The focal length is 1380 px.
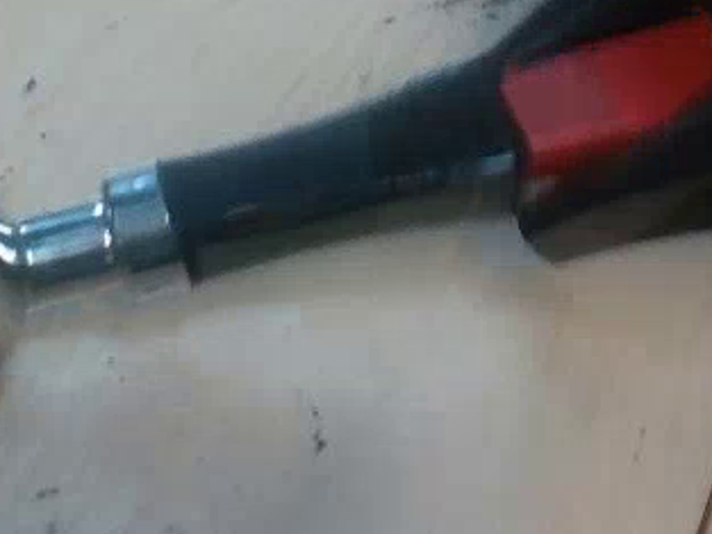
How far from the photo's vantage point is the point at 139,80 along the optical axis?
1.051 feet

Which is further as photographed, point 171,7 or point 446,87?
point 171,7

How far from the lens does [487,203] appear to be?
28.0cm

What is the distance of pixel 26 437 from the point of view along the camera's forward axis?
0.895 ft

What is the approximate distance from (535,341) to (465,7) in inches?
3.67

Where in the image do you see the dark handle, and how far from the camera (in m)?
(324,167), 0.270 m

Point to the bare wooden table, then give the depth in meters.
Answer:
(369,485), 0.283 meters

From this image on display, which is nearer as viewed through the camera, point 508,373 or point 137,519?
point 137,519

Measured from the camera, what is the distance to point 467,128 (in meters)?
0.272

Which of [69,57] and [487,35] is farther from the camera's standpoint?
[487,35]

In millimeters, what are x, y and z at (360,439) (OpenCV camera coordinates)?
(1, 36, 288)

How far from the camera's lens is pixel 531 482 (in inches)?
11.44

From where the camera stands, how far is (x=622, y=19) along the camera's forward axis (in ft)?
0.913

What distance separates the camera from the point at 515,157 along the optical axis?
10.72 inches

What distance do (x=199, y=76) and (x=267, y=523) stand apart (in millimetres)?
110

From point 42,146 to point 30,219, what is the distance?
0.123 feet

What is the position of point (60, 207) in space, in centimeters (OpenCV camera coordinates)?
(-6.4, -1.3, 30.0)

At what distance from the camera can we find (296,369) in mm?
292

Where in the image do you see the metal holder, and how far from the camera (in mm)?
(153, 223), 270 mm
